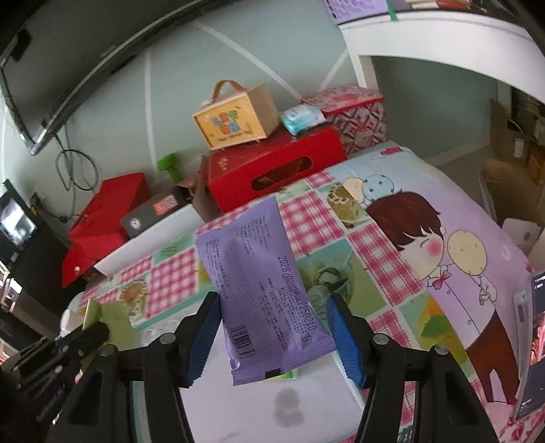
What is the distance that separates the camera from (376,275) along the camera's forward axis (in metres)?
0.232

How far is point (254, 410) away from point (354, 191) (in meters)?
0.342

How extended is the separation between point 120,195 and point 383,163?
70.2 cm

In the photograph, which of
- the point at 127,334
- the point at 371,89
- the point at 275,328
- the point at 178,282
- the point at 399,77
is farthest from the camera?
the point at 399,77

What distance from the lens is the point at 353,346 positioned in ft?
0.227

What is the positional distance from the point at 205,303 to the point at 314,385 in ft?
0.513

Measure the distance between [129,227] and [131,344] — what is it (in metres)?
0.399

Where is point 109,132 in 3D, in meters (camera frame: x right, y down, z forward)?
(-0.556, -0.318, 0.551)

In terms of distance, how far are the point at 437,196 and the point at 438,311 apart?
178 mm

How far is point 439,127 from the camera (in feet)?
2.418

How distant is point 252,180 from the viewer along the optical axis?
19.38 inches

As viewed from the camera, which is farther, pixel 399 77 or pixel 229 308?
pixel 399 77

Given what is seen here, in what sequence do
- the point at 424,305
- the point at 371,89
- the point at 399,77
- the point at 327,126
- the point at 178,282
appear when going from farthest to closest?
the point at 399,77 > the point at 371,89 > the point at 327,126 > the point at 178,282 > the point at 424,305

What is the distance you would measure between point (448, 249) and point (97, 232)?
0.738 metres

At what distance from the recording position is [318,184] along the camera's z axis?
0.392m

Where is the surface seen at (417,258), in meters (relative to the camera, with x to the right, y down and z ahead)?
(0.176, 0.041, 0.219)

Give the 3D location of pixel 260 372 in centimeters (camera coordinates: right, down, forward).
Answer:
(-0.6, 7.6, 9.2)

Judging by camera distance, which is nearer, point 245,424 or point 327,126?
point 245,424

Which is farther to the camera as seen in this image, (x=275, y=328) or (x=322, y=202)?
(x=322, y=202)

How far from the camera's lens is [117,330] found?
0.135 meters

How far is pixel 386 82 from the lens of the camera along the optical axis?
1.981ft

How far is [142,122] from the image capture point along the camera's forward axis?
57.4 cm

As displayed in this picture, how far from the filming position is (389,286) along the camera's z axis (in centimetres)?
21.4
